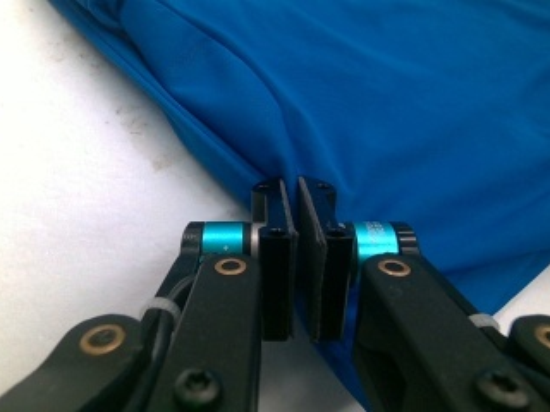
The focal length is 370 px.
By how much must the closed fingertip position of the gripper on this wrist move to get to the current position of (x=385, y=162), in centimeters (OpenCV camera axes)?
(3.2, -2.2, 1.0)

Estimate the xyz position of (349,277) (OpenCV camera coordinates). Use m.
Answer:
(0.016, 0.015, 0.081)

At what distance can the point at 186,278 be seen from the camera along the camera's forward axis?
0.07 meters

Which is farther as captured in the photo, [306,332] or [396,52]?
[396,52]

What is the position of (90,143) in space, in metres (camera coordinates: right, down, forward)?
(-0.060, -0.020, 0.118)

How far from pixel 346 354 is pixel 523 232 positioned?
0.07 meters

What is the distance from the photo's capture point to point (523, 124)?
6.23 inches

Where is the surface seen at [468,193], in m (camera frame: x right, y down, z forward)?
(0.063, -0.004, 0.125)

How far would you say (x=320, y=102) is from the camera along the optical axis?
13.4cm

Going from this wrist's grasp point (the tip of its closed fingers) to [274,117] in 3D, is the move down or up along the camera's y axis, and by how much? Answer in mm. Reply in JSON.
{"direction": "up", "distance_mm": 34}

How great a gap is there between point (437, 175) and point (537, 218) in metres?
0.04

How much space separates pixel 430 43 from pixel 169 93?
0.415ft

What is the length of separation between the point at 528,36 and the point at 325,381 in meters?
0.20

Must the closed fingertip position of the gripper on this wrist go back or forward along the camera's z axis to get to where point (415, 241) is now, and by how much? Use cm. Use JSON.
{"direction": "back", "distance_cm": 3.0}

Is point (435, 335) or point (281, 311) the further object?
point (281, 311)

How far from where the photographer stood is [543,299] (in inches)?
4.68

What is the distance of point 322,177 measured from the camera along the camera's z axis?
11.2cm

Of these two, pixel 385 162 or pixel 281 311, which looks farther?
pixel 385 162

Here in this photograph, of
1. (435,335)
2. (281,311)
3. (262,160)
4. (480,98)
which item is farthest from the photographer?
(480,98)

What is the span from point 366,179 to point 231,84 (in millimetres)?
51

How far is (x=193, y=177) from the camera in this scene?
0.12 metres

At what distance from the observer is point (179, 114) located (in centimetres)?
11.0

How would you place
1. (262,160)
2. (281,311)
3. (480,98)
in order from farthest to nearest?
(480,98), (262,160), (281,311)

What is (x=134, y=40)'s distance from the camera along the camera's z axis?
0.393ft

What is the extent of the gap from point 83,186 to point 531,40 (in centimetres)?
21.6

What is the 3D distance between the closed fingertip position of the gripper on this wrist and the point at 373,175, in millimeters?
32

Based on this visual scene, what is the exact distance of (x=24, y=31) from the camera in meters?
0.14
